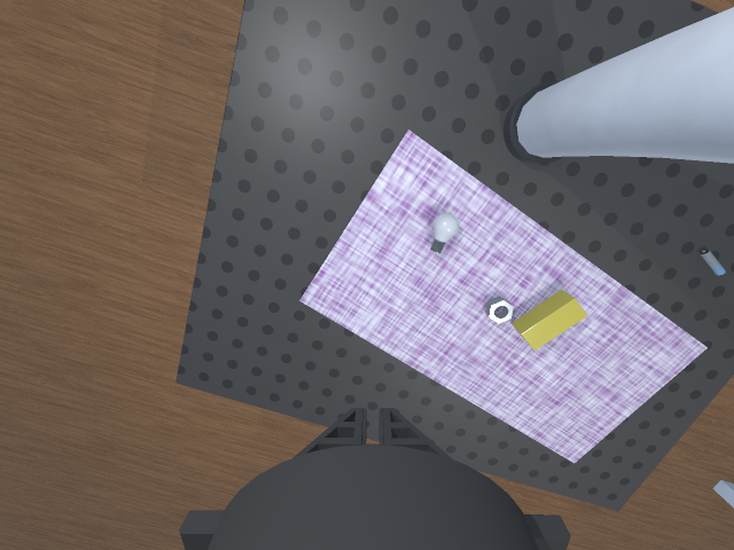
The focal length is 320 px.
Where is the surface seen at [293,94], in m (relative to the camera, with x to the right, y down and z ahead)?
(-0.091, -0.223, 0.391)

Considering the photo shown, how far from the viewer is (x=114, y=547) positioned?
1.94m

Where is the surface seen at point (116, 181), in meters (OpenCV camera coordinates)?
(-0.996, -0.371, 1.258)

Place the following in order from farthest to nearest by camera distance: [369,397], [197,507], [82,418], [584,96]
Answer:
[197,507], [82,418], [369,397], [584,96]

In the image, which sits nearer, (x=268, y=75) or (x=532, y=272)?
(x=268, y=75)

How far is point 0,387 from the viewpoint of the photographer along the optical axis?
158.5 cm

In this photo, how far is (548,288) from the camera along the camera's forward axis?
45.8 cm

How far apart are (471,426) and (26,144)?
1.81 m

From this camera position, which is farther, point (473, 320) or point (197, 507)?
point (197, 507)

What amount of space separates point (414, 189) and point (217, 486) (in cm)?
206.4

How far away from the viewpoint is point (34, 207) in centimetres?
129.9

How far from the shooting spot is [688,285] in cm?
45.5

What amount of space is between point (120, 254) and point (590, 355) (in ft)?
5.43

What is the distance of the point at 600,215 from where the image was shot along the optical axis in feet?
1.40

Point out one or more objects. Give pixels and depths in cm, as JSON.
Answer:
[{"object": "battery", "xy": [712, 261], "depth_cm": 43.3}, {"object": "nut", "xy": [502, 314], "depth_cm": 46.4}, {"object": "bulb", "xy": [443, 230], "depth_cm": 40.6}, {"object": "block", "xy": [549, 319], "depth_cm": 43.6}]

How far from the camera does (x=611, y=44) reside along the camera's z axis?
367 mm

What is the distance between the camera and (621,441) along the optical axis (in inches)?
21.41

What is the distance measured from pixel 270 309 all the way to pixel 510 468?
508 millimetres
